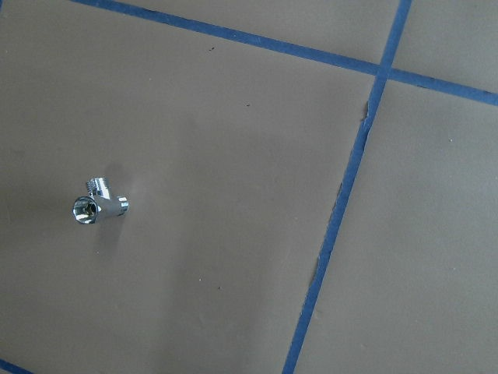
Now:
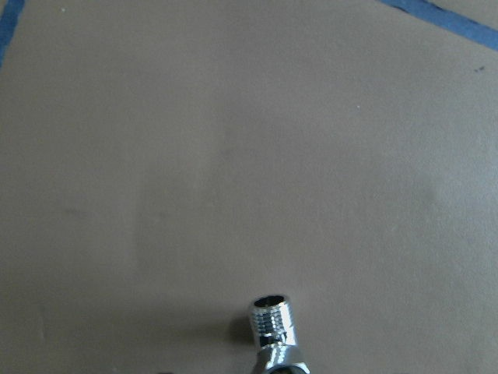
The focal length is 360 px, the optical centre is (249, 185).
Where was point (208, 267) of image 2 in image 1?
[83, 174]
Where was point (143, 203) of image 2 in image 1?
[50, 144]
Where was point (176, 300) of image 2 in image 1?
[69, 193]
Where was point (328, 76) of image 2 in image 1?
[133, 65]
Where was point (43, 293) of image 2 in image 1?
[8, 195]
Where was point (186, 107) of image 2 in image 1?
[66, 91]
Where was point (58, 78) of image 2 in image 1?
[7, 85]
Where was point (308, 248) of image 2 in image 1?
[132, 159]
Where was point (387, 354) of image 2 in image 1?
[180, 215]
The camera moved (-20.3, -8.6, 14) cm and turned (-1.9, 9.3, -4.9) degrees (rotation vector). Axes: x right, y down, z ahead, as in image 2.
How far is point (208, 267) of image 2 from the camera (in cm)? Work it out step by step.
Match in image 1: (83, 174)
Lens distortion: small
Without the rotation = (83, 174) rotated by (1.9, -9.3, 4.9) degrees = (8, 142)
Shift in x = 8 − 208 = -200 px
Pixels from centre = 8 − 249 = -241 px
Depth = (focal length × move right − pixels from centre × move ahead) / shift = (360 × (-20.3) − (-241) × 14) / (-200) = (-7308 − (-3374)) / (-200) = -3934 / (-200) = 19.7 cm
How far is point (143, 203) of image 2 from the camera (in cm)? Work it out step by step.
Match in image 1: (50, 144)
Lens distortion: small
Without the rotation = (50, 144) rotated by (1.9, -9.3, 4.9) degrees = (-30, 105)
Shift in x = -30 − 143 = -173 px
Pixels from centre = -30 − 249 = -279 px
Depth = (focal length × move right − pixels from centre × move ahead) / shift = (360 × (-20.3) − (-279) × 14) / (-173) = (-7308 − (-3906)) / (-173) = -3402 / (-173) = 19.7 cm
